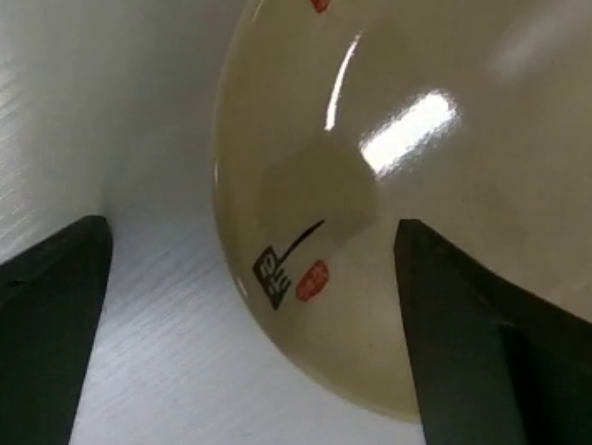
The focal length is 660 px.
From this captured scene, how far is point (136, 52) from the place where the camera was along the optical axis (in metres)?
0.135

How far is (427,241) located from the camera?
0.128 metres

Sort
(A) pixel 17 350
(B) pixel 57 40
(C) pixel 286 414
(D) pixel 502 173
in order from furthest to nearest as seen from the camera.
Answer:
1. (C) pixel 286 414
2. (D) pixel 502 173
3. (B) pixel 57 40
4. (A) pixel 17 350

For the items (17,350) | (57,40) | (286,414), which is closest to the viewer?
(17,350)

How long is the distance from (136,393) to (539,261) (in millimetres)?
110

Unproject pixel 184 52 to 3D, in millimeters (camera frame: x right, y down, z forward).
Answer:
(-24, -36, 138)

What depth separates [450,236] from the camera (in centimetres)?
16.7

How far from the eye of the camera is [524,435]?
0.245 ft

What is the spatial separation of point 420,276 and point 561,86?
0.066 metres

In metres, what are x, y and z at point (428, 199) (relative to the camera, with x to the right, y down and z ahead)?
(0.032, -0.006, 0.161)

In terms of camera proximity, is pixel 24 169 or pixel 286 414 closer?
pixel 24 169

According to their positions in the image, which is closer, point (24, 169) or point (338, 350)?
point (24, 169)

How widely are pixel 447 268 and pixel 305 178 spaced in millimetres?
48

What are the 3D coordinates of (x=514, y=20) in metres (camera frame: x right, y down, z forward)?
(0.050, -0.046, 0.146)

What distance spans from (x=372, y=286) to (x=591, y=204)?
6.1 centimetres

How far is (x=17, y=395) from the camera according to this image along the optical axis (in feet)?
0.326

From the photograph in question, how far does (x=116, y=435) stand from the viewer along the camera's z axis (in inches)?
6.99

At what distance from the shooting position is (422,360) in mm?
124

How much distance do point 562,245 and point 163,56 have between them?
0.371 feet

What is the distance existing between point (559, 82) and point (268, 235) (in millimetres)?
78

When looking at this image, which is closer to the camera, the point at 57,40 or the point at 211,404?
the point at 57,40

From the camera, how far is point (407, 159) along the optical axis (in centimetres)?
15.5

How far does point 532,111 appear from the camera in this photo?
0.517 ft
